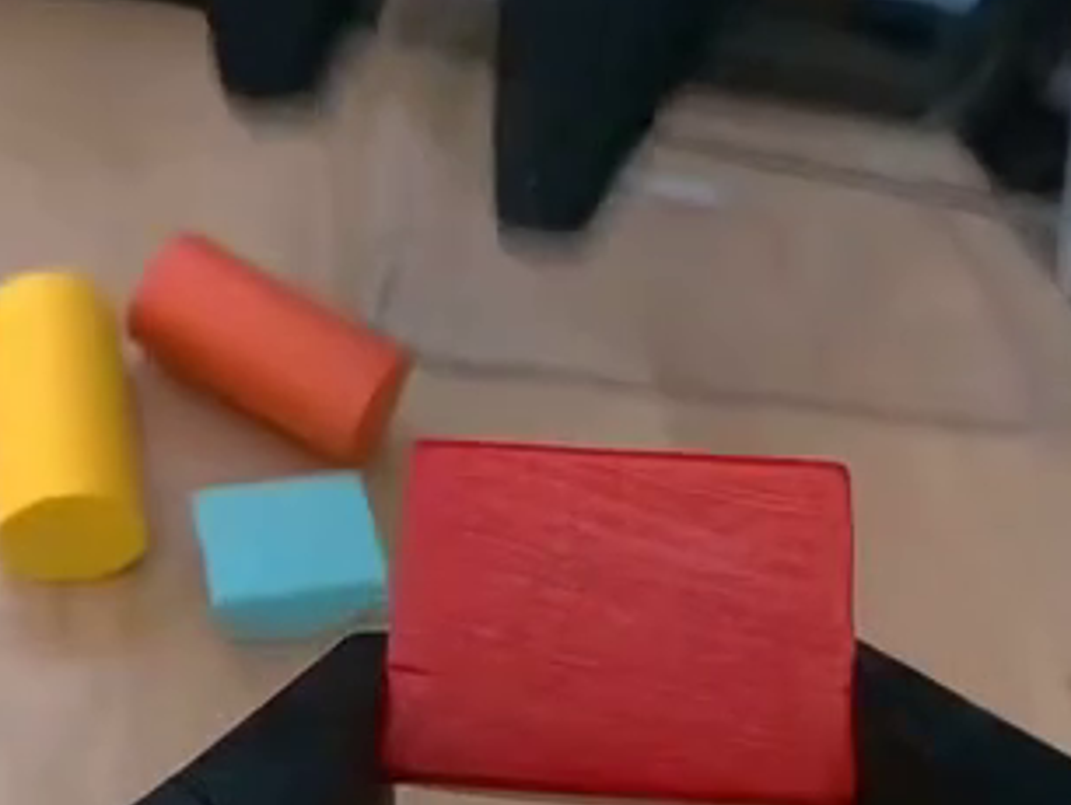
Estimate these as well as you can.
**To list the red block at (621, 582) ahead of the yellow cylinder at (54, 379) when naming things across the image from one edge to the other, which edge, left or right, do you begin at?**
right

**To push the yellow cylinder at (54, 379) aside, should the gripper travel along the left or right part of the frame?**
left

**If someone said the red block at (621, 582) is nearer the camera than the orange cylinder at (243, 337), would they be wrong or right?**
right

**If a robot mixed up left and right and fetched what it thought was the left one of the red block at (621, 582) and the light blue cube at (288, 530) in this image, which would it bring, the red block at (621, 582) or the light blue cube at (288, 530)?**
the red block

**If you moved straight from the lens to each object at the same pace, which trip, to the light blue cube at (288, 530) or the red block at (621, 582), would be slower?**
the light blue cube

